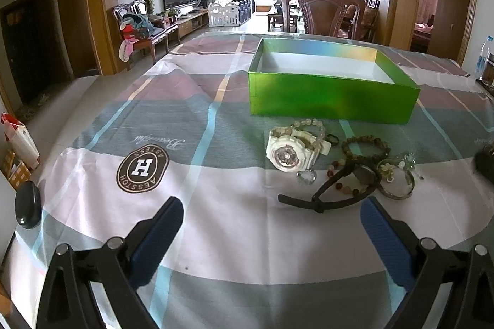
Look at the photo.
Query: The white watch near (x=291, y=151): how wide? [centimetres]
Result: 5.9
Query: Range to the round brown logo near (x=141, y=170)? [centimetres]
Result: 24.2
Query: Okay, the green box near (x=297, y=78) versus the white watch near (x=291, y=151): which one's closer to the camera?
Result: white watch
